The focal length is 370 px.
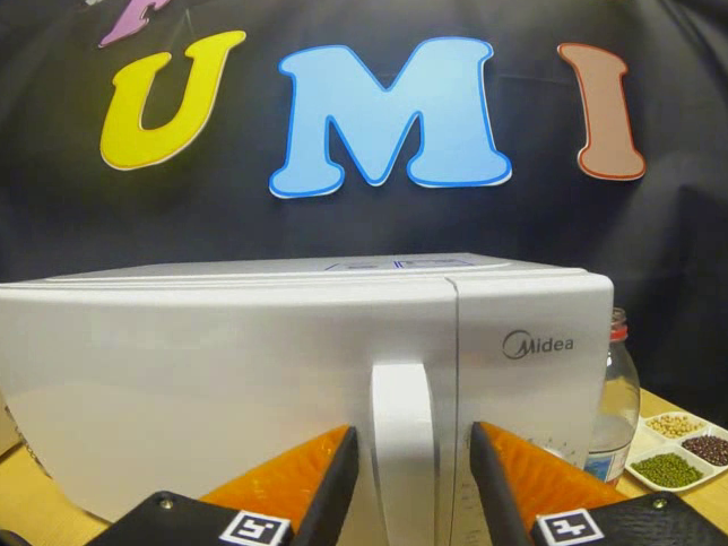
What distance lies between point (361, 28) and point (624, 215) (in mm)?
540

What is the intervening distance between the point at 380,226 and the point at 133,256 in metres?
0.406

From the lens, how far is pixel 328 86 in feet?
1.566

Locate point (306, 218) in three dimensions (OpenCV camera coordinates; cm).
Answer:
(-7.9, -8.4, 49.4)

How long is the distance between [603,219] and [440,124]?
0.939 feet

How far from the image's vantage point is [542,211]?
463mm

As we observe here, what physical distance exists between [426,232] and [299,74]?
0.342 m

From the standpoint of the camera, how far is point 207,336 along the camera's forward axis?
0.457 ft

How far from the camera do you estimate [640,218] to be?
1.481 feet

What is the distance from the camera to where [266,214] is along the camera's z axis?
0.501m

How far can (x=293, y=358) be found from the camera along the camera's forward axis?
0.445 ft

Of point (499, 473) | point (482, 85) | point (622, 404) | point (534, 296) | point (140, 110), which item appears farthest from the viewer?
point (140, 110)

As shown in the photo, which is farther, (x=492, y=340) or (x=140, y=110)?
(x=140, y=110)

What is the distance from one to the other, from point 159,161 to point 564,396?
62.3 centimetres

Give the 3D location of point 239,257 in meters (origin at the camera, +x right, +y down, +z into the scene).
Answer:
(-0.180, -0.026, 0.510)

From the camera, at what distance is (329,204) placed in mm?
488

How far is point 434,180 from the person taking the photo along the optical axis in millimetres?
466

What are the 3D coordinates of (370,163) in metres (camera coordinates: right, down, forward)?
(0.005, -0.167, 0.474)

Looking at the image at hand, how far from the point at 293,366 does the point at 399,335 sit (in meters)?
0.043

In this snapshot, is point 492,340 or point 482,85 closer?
point 492,340

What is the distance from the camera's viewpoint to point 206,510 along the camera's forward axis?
0.224 ft

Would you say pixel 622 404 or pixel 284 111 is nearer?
pixel 622 404

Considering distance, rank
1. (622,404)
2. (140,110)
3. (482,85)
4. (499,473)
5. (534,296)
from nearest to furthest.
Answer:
(499,473) → (534,296) → (622,404) → (482,85) → (140,110)
